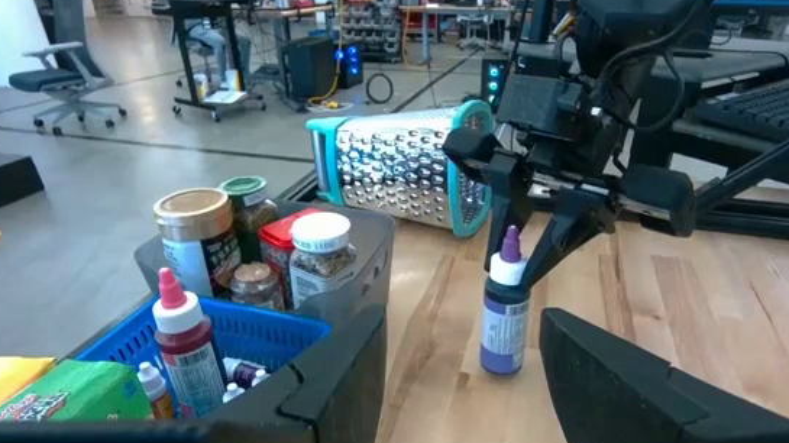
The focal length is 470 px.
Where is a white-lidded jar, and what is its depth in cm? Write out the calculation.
Position in the image: (323, 258)
Endpoints: (322, 213), (322, 291)
Apparent span = 291 - 213 = 78 px
Real span: about 6.3 cm
Depth = focal length * real span / apparent span = 470 * 6.3 / 78 = 38.0 cm
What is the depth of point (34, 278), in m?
1.970
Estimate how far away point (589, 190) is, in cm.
32.3
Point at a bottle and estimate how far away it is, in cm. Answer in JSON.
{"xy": [184, 339], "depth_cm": 29.6}
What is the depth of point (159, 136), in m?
3.586
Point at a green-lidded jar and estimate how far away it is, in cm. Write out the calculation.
Position in the image: (246, 187)
Endpoints: (235, 223), (275, 211)
Apparent span = sqrt((275 - 235)^2 + (223 - 211)^2) = 42 px
Real span: about 3.8 cm
Depth = focal length * real span / apparent span = 470 * 3.8 / 42 = 42.5 cm
